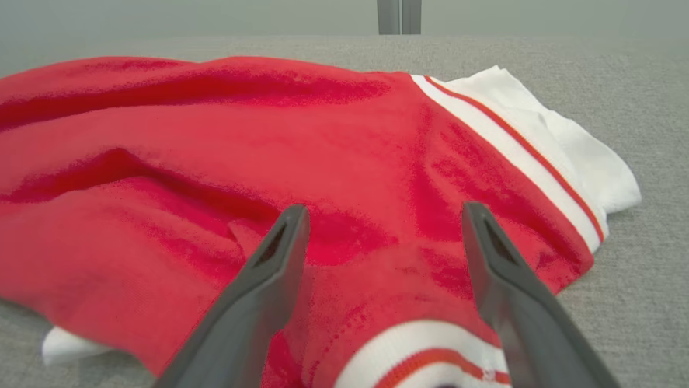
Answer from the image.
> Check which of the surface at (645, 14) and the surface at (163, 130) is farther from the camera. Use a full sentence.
Of the surface at (645, 14) and the surface at (163, 130), the more remote from the camera is the surface at (645, 14).
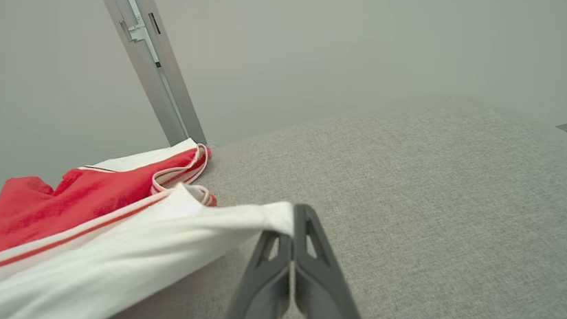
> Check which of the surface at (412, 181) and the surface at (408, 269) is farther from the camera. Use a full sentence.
Of the surface at (412, 181) and the surface at (408, 269), the more remote from the camera is the surface at (412, 181).
